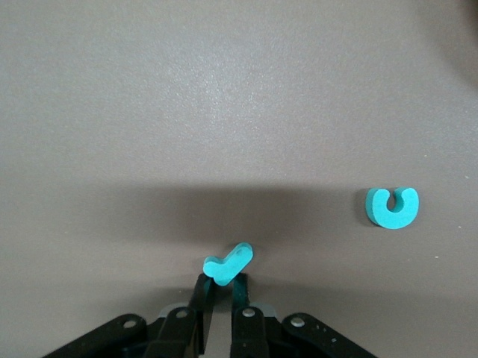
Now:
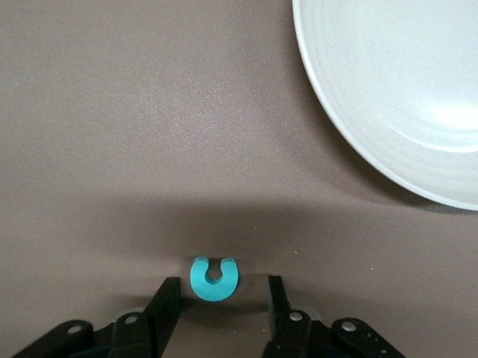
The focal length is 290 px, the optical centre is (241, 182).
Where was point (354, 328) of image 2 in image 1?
on the gripper
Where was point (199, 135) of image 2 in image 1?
[367, 63]
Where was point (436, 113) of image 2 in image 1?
out of view
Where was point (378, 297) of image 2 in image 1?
out of view
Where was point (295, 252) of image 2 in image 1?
[466, 177]
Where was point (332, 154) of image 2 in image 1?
out of view
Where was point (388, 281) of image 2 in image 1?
out of view
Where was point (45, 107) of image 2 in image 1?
[211, 46]
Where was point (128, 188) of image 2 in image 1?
[299, 124]
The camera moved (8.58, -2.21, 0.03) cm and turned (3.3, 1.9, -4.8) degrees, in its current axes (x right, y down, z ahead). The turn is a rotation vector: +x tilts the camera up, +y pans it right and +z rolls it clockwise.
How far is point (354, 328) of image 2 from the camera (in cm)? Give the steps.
Match in image 1: it moves with the camera, so can't triangulate
Estimated depth ≈ 10.4 cm
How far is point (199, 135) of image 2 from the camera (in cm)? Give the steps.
Match in image 1: (367, 63)
Lens distortion: small
With the camera's turn undone = (367, 63) rotated by (-3.3, -1.9, 4.8) degrees = (362, 94)
Disparity in x = 362 − 199 = 163 px
Pixels from centre = 362 − 241 = 121 px
Depth = (focal length × move right − pixels from centre × move ahead) ÷ disparity = (290 × 8.58 − 121 × 0.03) ÷ 163 = (2488.2 − 3.63) ÷ 163 = 2484.57 ÷ 163 = 15.2 cm
